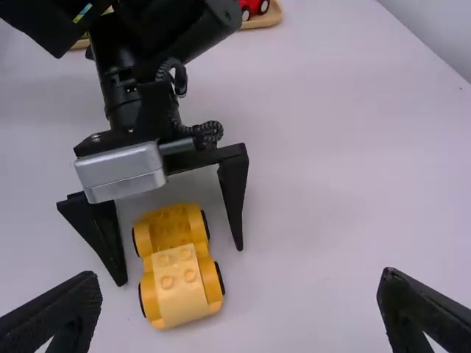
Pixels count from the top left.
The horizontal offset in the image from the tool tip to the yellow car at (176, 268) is 0.043 meters to the left.
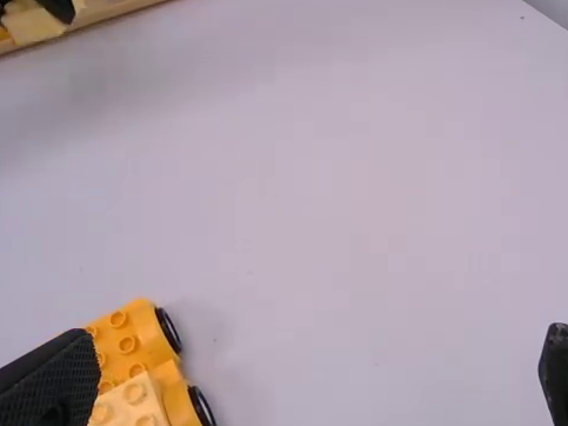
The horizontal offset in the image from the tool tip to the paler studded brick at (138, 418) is 0.077 meters to the left.
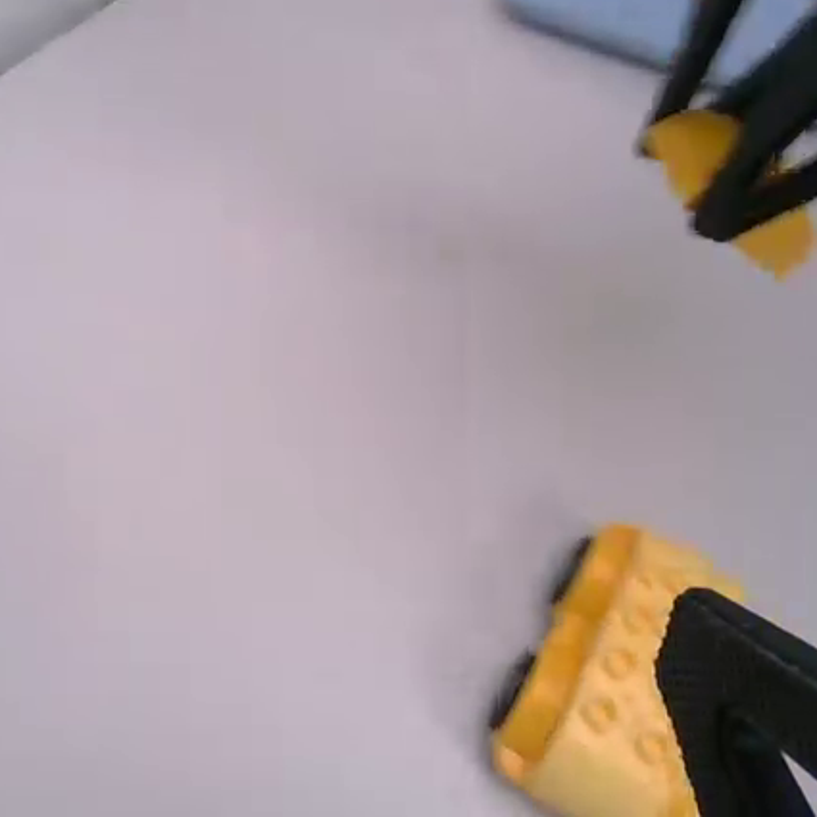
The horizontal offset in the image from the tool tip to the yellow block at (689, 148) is 0.114 meters to the right.
